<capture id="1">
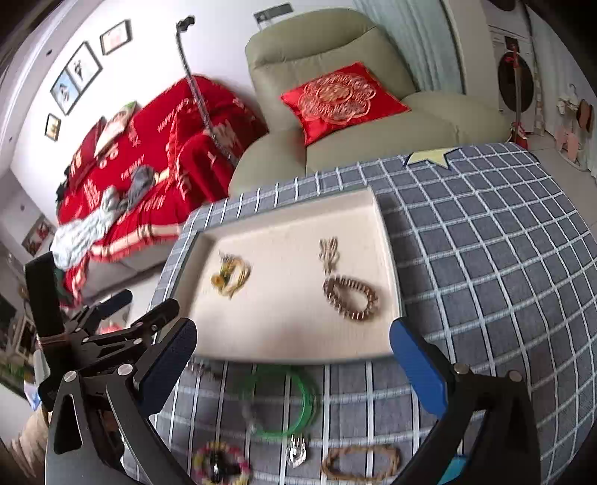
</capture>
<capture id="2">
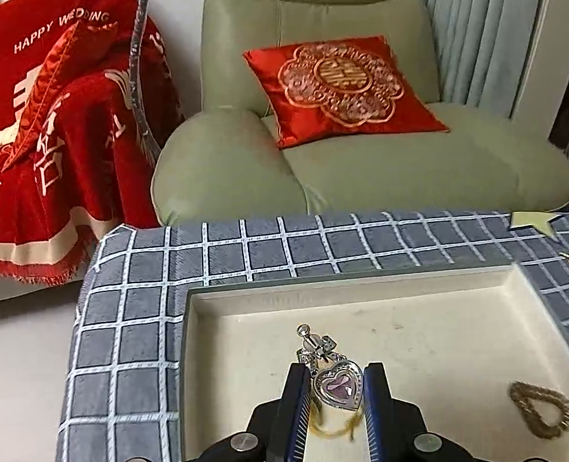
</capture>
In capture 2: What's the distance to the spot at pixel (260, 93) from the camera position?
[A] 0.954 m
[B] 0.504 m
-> A
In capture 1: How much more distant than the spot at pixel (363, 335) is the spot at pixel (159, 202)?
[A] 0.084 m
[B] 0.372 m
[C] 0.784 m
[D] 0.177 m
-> C
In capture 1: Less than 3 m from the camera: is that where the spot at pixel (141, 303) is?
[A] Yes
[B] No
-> A
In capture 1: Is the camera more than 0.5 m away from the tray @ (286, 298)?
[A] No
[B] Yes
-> A
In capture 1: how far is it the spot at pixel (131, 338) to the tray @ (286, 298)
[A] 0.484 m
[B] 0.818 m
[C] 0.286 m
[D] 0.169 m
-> D
